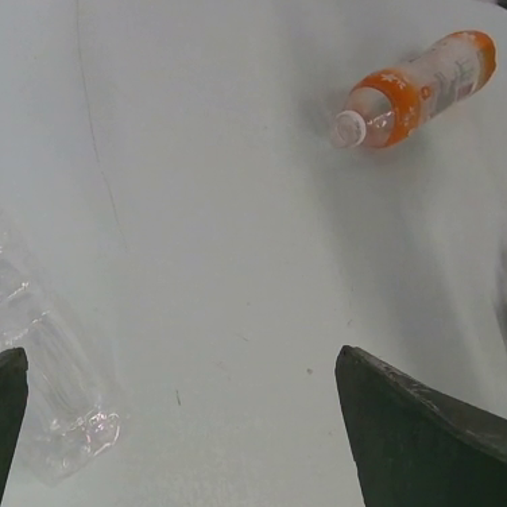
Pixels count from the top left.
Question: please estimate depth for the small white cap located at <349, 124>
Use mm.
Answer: approximately 448 mm

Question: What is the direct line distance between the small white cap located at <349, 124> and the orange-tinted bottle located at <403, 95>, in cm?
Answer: approximately 5.3 cm

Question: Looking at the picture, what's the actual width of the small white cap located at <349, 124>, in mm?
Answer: approximately 28 mm

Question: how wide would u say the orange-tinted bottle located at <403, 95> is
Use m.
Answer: approximately 0.055 m

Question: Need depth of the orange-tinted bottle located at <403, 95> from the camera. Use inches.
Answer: approximately 17.6 in

